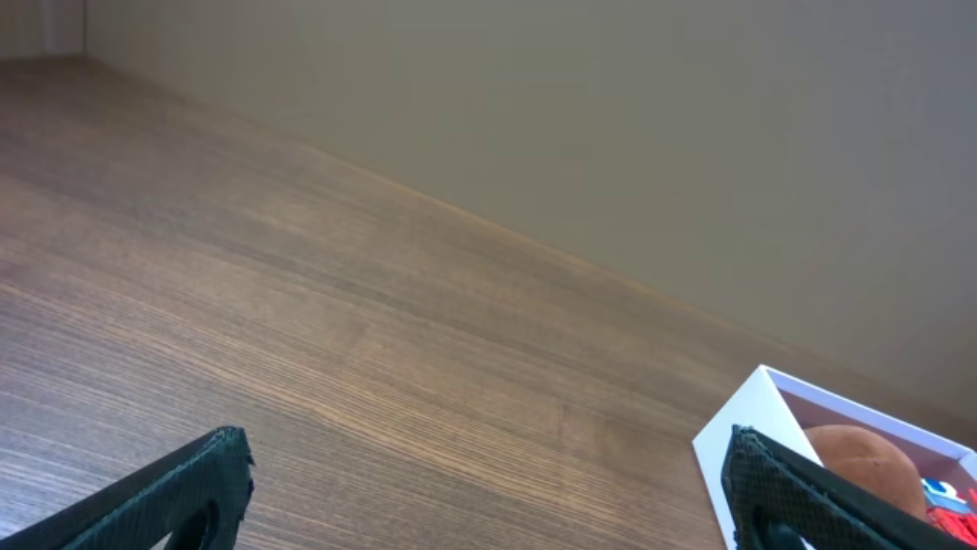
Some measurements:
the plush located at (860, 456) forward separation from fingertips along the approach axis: 17.2cm
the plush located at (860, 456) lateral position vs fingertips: right: 24.9cm
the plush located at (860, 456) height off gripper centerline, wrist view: down: 18.1cm
